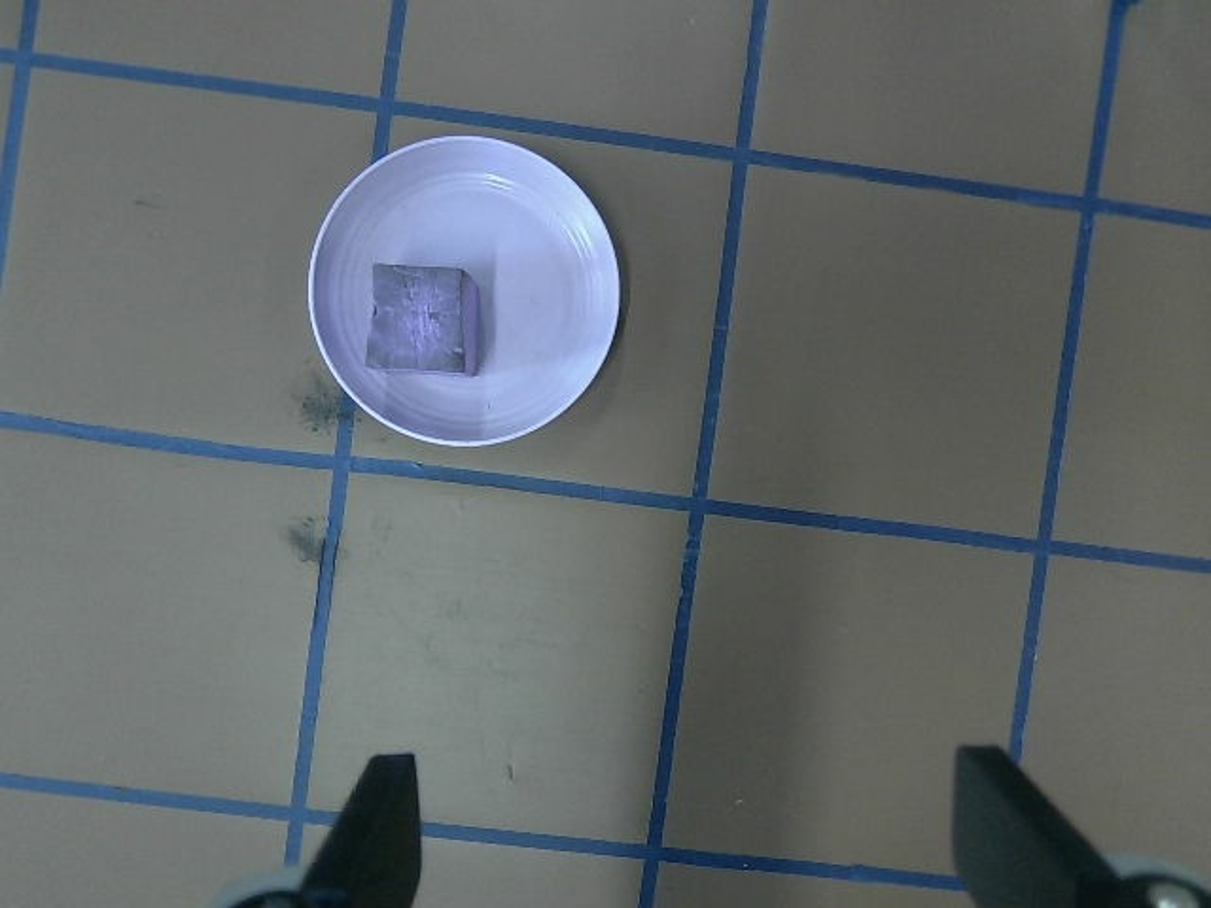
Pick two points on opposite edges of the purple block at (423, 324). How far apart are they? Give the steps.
Real size: about 6.1 cm
Endpoints: (421, 370), (427, 268)
Apparent size = sqrt((427 - 421)^2 + (370 - 268)^2) = 102 px
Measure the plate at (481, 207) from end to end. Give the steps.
Real size: about 19.9 cm
Endpoints: (463, 137), (463, 445)
Apparent size = 445 - 137 = 308 px
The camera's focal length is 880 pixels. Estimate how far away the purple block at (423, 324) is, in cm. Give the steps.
Distance = focal length * real size / apparent size = 880 * 6.1 / 102 = 52.6 cm
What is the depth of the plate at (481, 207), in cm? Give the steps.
Distance = focal length * real size / apparent size = 880 * 19.9 / 308 = 56.9 cm
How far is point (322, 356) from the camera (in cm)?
58.3
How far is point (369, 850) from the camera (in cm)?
11.7
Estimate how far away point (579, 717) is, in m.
0.591
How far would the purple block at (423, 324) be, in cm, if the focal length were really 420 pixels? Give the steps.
Distance = focal length * real size / apparent size = 420 * 6.1 / 102 = 25.1 cm
